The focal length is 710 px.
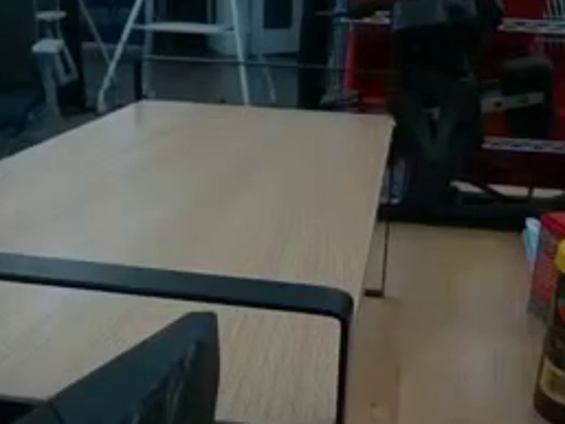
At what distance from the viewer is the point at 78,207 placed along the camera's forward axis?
0.310 metres

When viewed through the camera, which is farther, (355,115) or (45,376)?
(355,115)

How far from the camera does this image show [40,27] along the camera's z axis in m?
3.129

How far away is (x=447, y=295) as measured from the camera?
1.883 feet

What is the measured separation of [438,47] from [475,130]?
0.073m

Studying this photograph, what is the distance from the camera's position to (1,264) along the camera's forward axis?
0.159m

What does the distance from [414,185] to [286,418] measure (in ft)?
2.029

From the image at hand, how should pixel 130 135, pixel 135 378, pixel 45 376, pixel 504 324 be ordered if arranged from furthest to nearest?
1. pixel 504 324
2. pixel 130 135
3. pixel 45 376
4. pixel 135 378

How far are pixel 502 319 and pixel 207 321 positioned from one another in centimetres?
47.6

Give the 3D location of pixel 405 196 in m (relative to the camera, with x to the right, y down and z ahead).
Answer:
(0.133, -0.016, 0.755)

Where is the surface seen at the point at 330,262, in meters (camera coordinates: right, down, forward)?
(0.018, 0.018, 0.255)

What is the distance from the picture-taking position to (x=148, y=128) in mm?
469

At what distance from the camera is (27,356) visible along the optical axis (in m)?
0.188

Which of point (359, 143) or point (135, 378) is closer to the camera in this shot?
point (135, 378)

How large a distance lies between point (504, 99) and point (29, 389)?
18.59 inches

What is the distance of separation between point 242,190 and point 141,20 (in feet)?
15.392

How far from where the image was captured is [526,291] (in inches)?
23.12

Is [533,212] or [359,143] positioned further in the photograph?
[533,212]

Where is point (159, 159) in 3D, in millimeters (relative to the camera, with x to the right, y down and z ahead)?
(-66, -28, 393)

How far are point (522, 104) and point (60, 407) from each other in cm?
53.8

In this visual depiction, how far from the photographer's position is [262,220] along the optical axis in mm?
298

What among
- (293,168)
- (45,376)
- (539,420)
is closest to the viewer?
(45,376)

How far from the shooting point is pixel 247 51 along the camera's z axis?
16.014 ft
